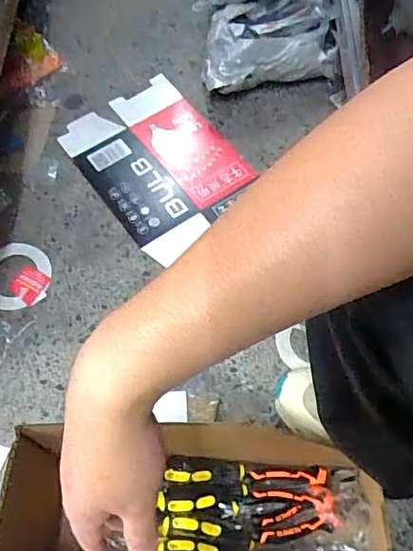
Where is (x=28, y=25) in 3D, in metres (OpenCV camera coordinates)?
(-0.354, -0.496, 1.087)

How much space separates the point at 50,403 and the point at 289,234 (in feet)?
2.013

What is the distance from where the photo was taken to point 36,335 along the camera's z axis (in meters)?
0.821

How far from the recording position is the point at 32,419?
2.510 ft

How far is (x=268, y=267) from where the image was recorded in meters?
0.261

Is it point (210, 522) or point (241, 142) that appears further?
point (241, 142)

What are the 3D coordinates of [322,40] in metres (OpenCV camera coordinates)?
(0.205, -0.416, 0.992)

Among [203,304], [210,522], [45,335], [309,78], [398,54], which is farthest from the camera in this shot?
[309,78]

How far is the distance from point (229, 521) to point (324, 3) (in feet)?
2.887

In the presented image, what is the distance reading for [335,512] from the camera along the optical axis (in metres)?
0.647

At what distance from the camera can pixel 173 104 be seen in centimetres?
102.7

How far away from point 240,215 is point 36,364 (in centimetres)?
61.0

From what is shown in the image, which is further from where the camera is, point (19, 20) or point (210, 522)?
point (19, 20)

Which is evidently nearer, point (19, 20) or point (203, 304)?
point (203, 304)

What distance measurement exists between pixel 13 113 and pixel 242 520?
31.30 inches

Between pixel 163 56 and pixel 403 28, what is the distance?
1.439 feet

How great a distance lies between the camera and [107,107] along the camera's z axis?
3.339ft

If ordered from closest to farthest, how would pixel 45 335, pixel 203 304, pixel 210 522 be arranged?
pixel 203 304
pixel 210 522
pixel 45 335

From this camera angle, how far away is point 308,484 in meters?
0.674

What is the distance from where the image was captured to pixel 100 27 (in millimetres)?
1130

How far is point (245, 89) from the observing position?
1.011 meters

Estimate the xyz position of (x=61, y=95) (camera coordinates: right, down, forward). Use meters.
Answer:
(-0.271, -0.335, 1.023)

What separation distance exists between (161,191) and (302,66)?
336 millimetres
